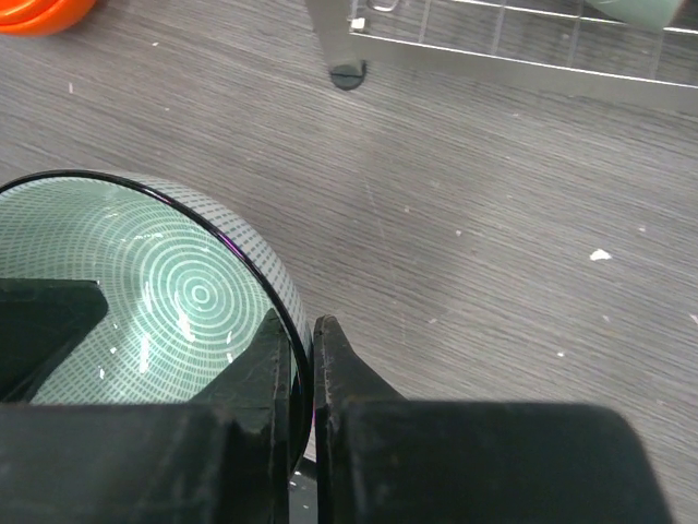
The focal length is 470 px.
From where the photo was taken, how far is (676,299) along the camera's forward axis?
0.28 m

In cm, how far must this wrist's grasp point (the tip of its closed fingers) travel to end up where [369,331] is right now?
15.7

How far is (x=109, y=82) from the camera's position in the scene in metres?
0.32

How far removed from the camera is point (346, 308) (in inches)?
11.91

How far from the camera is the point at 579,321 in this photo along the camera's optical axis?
0.29m

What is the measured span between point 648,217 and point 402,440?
1.008ft

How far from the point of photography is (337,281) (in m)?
0.30

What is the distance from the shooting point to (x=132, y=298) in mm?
158

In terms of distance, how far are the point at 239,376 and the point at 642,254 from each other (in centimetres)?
27.6

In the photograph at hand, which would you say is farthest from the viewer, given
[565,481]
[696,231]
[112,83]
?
[112,83]

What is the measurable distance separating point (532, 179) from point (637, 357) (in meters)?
0.12

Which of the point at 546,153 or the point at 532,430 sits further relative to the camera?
the point at 546,153

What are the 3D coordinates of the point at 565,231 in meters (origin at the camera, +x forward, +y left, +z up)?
(0.290, -0.128, 0.018)

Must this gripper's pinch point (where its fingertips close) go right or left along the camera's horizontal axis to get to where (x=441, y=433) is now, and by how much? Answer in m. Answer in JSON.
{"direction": "right", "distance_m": 0.020}

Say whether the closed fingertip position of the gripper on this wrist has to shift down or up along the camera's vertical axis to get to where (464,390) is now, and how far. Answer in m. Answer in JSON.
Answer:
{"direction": "down", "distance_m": 0.060}

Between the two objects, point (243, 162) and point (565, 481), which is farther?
point (243, 162)

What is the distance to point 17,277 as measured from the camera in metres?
0.14

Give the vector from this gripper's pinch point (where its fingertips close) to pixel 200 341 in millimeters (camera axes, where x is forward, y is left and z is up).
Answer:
(13, 38, -8)

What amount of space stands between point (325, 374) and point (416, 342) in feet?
0.70

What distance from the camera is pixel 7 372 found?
0.12 meters

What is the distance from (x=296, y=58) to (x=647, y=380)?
0.29 meters

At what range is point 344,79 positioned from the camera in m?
0.29

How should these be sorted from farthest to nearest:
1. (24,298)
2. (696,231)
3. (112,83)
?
(112,83), (696,231), (24,298)

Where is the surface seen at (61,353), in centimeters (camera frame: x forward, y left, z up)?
(13.6, 8.7, -2.8)

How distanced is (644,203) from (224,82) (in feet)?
0.88

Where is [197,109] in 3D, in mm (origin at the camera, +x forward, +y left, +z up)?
(309, 101, 102)
